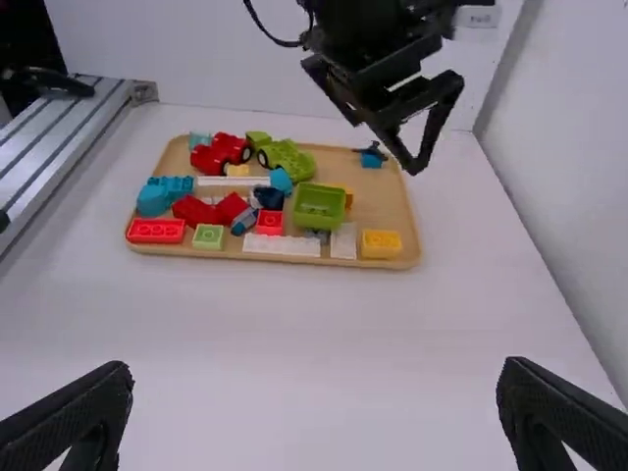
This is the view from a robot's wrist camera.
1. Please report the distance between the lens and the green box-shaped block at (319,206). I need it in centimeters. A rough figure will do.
52 cm.
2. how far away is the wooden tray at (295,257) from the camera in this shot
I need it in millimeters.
474 mm.
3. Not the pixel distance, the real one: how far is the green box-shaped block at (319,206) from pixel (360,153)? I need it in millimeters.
194 mm.
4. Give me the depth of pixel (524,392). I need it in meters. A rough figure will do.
0.08 m.
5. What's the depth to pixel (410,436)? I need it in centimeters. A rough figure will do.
35 cm.
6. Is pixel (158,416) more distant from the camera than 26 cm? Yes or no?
Yes.
